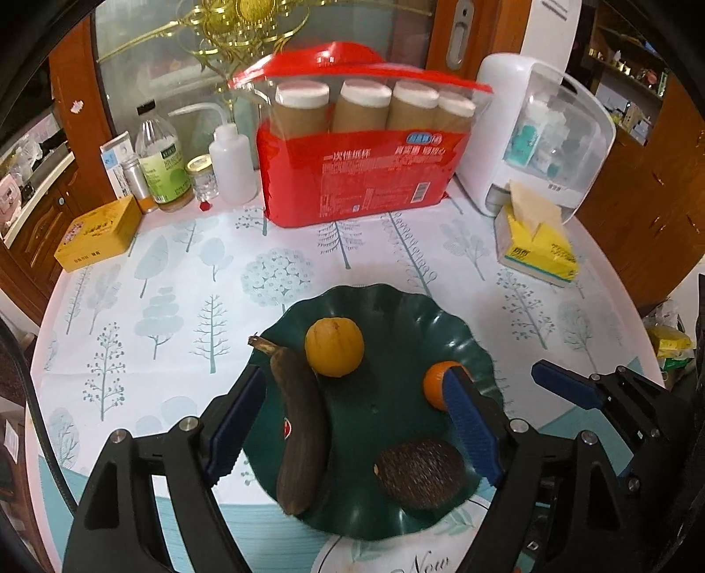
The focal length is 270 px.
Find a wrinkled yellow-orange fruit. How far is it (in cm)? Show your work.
Location: (334, 345)
Endpoints: (304, 347), (364, 347)
Size in the image = 364 - 304 = 60 px
True size: about 5.0 cm
Depth = focal length * true size / size in the image = 270 * 5.0 / 60 = 22.5 cm
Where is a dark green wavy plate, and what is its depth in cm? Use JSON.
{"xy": [378, 407], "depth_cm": 23.2}
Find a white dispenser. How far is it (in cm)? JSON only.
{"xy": [547, 136], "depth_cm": 32.5}
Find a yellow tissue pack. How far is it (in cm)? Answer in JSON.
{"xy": [542, 253], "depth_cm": 31.1}
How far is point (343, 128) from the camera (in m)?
0.25
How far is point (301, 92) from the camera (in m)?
0.20
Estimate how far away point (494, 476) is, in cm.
6.0
